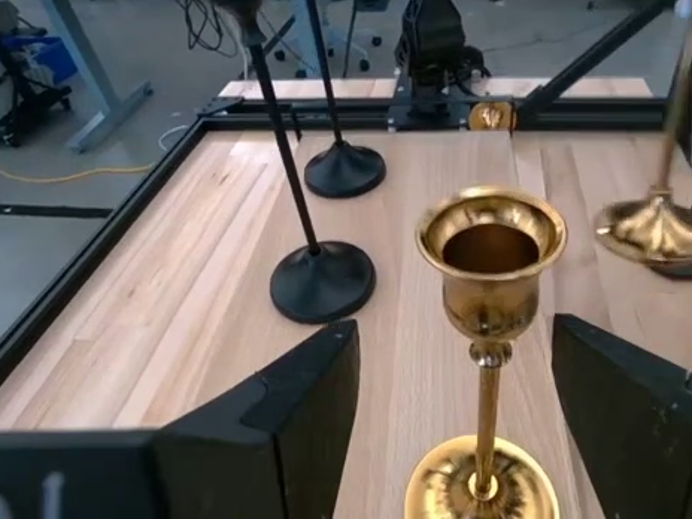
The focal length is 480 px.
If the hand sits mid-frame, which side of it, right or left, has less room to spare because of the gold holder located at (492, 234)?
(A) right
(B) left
A
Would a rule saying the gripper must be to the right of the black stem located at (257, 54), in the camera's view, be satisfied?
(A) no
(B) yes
B
